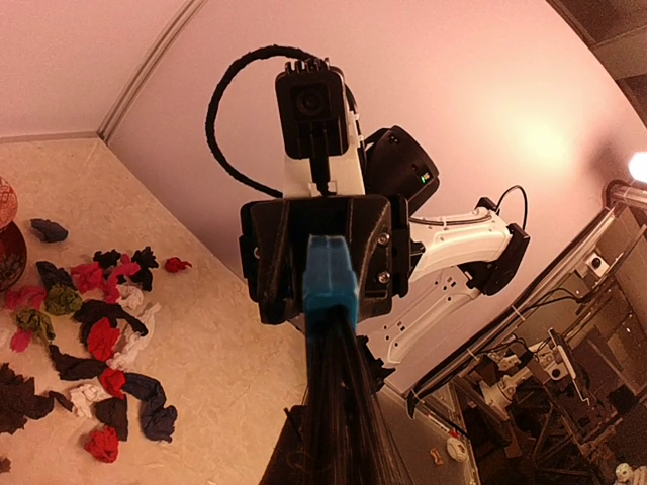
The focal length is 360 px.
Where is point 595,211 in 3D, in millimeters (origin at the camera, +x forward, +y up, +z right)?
(664, 73, 632)

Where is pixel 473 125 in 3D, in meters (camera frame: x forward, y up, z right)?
(0.666, 0.241, 0.307)

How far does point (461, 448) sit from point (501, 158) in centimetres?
73.3

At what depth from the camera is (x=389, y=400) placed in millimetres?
775

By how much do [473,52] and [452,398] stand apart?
3.368ft

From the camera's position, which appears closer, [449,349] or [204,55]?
[204,55]

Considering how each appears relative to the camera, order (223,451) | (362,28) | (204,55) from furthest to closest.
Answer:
1. (204,55)
2. (362,28)
3. (223,451)

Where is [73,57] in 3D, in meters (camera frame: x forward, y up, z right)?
(0.489, 0.348, -0.471)

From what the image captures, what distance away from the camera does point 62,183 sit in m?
0.508

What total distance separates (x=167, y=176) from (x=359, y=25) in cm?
54.4

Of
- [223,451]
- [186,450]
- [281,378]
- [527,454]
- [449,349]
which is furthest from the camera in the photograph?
[527,454]

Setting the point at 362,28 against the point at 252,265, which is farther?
the point at 362,28

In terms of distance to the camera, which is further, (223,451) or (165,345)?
(165,345)

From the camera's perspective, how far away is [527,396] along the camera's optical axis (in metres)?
3.499

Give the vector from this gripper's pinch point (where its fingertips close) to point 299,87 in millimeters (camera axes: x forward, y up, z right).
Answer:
(75, 129, -14)

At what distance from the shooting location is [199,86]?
28.04 inches

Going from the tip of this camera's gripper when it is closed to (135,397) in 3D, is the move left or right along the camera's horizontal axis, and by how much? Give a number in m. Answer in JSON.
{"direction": "left", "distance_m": 0.225}

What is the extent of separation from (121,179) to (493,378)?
1463 millimetres

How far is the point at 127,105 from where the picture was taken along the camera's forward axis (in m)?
0.742

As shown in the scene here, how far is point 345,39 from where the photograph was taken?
25.67 inches

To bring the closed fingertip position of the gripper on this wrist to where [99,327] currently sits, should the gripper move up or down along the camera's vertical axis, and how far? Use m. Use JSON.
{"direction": "down", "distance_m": 0.052}

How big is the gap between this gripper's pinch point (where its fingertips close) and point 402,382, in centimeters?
82.7

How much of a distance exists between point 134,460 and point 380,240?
0.346 metres

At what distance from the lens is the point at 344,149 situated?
18.9 centimetres

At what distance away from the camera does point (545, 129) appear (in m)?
0.641

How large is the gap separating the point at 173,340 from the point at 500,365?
4.016 feet

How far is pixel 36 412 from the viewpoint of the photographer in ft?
0.766
